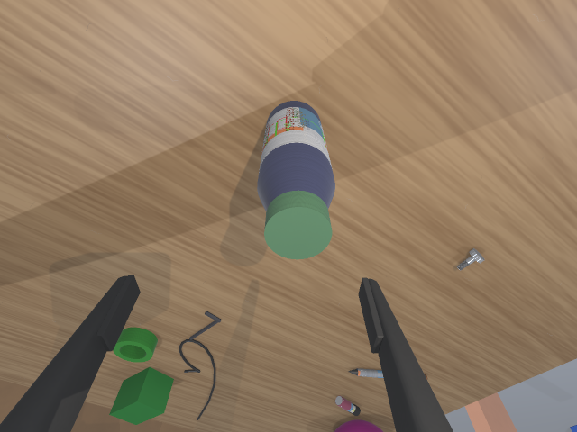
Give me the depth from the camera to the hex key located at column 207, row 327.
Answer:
about 38.7 centimetres
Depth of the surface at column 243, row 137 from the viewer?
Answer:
about 24.7 centimetres
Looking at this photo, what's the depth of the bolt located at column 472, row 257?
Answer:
about 31.2 centimetres
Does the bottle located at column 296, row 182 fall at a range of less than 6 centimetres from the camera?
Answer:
no
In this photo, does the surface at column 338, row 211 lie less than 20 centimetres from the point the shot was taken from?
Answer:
no
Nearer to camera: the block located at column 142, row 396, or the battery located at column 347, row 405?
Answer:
the block
